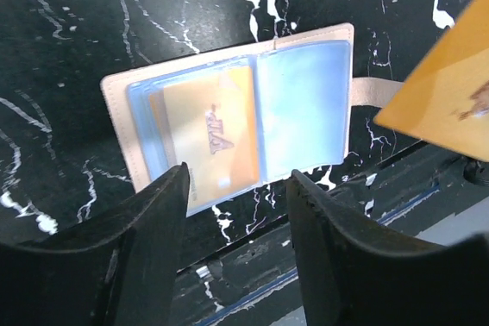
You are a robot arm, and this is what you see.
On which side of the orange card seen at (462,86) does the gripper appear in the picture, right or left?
left
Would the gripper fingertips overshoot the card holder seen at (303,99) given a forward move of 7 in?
yes
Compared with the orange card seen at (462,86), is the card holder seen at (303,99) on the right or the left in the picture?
left
